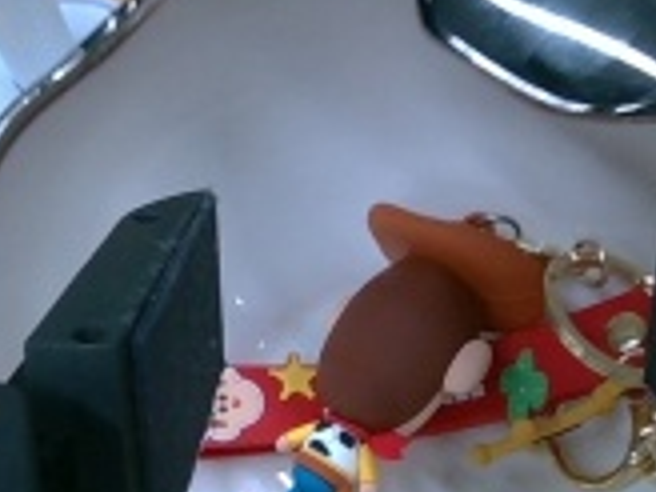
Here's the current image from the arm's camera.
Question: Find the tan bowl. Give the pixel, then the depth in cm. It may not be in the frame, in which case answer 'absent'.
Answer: absent

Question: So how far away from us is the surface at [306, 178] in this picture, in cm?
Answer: I'd estimate 17.5 cm.

